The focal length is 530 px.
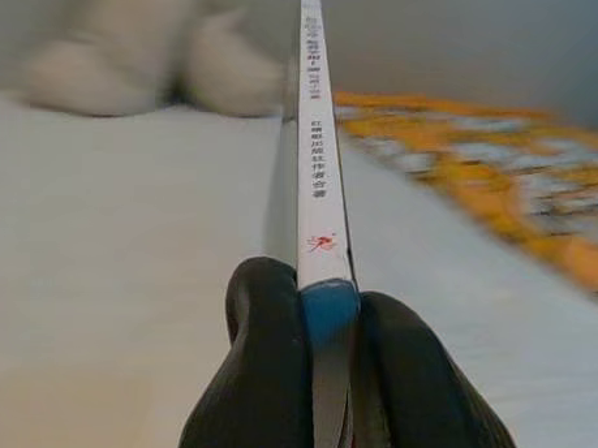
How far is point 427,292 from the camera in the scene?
1.720 feet

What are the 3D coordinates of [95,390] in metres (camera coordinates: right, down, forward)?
(-0.132, 0.108, 0.334)

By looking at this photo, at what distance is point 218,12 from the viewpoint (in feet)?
3.230

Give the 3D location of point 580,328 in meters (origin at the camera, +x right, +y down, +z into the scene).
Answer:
(0.269, 0.101, 0.507)

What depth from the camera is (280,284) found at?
3.61 inches

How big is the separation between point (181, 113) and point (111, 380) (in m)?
0.699

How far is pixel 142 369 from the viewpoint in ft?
1.178

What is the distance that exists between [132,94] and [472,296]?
2.211 feet

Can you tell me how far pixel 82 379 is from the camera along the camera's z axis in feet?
1.117

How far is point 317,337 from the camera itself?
94 mm

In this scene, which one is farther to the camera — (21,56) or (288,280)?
(21,56)

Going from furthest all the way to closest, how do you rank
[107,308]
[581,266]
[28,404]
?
[581,266] → [107,308] → [28,404]

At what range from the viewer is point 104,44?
910 mm

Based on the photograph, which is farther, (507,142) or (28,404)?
(507,142)

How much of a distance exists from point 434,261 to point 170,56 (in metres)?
0.631

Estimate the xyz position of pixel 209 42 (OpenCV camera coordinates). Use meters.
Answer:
(-0.163, -0.326, 0.975)

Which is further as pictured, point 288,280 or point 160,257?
point 160,257

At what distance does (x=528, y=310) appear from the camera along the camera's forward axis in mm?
524

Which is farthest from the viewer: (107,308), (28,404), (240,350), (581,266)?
(581,266)

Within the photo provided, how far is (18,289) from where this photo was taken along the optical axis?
16.49 inches

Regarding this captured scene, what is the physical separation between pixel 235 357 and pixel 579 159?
3.796ft

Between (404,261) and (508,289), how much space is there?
0.111 metres

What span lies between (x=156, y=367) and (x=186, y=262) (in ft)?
0.500
